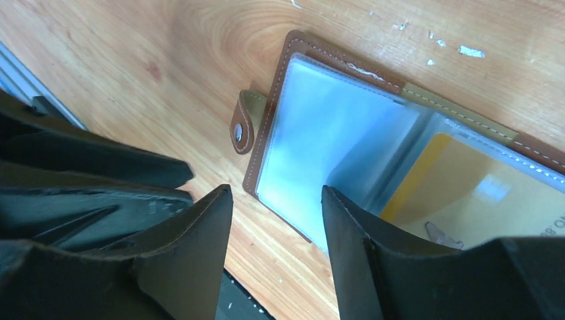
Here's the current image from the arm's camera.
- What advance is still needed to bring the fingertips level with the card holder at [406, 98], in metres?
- 0.011 metres
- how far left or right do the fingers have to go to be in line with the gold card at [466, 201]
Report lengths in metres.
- right 0.077 metres
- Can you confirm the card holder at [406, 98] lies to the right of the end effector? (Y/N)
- Y
